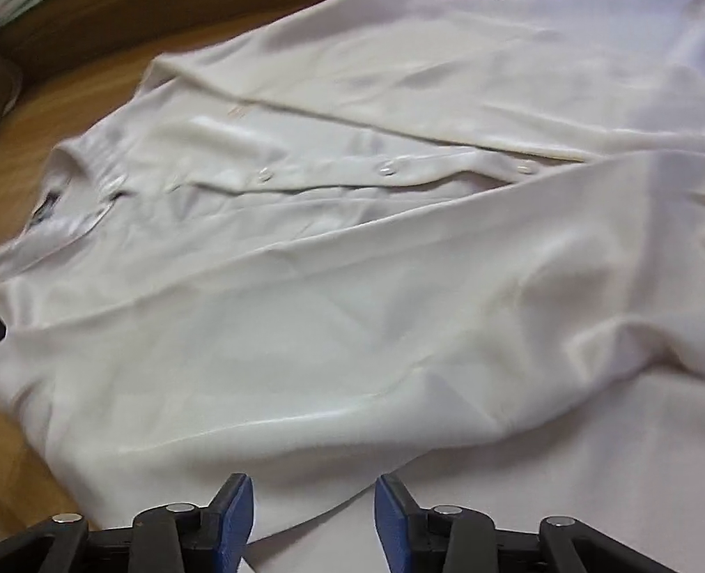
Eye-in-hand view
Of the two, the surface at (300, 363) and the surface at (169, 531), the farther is the surface at (300, 363).
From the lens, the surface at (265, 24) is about 0.520 m away.
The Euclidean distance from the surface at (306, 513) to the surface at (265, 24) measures 0.504 m.
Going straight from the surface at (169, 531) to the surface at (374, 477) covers 0.143 m.
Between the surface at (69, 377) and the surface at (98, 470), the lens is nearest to the surface at (98, 470).
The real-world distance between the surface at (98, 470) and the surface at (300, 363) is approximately 0.125 m.
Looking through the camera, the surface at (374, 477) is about 0.211 m away.
